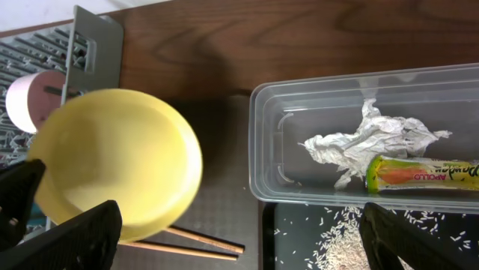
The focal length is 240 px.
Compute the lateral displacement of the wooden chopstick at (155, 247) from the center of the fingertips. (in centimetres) Left: 13.8 centimetres.
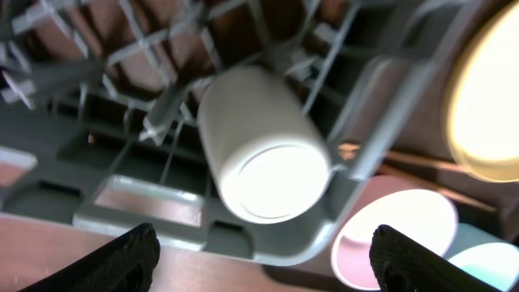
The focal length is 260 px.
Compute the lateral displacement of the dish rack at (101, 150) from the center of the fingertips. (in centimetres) Left: 11.9 centimetres.
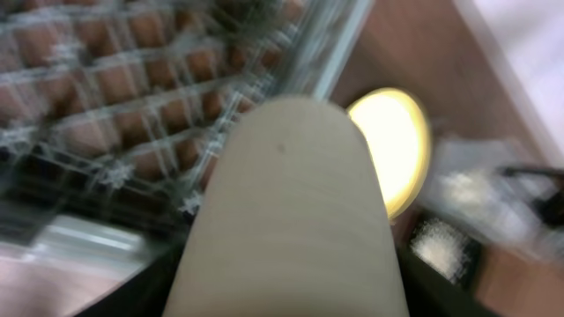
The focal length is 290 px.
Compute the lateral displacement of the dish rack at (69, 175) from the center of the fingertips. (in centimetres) Left: 17.8 centimetres.
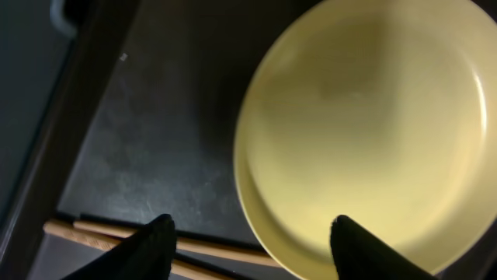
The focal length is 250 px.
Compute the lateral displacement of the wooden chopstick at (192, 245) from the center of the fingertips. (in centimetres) Left: 3.6 centimetres.
